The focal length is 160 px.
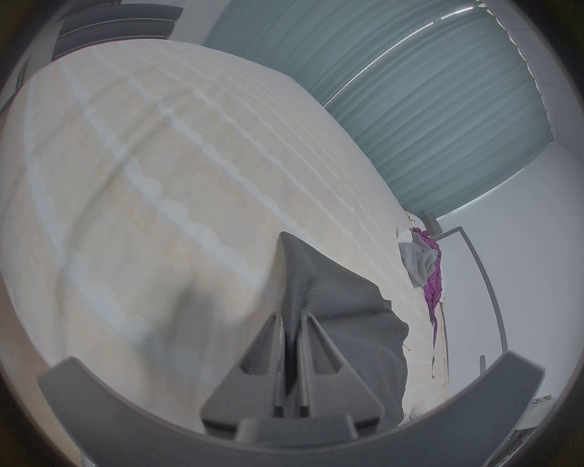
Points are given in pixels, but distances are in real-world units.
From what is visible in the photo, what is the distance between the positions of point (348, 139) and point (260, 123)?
836 mm

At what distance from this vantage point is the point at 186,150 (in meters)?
0.126

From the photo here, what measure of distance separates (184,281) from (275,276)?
0.239 feet

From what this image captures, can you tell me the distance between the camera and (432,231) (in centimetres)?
129.8

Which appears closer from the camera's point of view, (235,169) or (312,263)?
(312,263)

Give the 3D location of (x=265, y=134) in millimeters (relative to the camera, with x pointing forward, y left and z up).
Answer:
(227, 42, 161)

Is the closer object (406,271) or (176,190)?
(176,190)

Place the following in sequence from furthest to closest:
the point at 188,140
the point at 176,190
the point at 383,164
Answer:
the point at 383,164, the point at 188,140, the point at 176,190

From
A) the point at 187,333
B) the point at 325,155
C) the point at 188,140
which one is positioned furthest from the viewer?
the point at 325,155

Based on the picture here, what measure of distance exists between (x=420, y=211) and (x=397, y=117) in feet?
3.394

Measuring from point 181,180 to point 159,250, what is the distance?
0.064 metres

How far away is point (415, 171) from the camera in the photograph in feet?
4.054

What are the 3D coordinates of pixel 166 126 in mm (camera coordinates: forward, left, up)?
(117, 130, 111)

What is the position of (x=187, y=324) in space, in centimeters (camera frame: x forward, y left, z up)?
(7.7, 6.3, -5.5)

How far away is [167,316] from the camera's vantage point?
7.2 centimetres

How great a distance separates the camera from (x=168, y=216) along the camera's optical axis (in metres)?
0.096

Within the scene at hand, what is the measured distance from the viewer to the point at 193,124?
14.1cm

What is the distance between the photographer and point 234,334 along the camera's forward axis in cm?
9.3

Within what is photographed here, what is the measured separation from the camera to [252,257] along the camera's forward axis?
129 millimetres

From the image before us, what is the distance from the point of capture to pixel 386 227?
0.469m

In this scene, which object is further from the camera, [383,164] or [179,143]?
[383,164]

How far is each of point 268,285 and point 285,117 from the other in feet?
1.230

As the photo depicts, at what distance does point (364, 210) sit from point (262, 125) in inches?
11.87
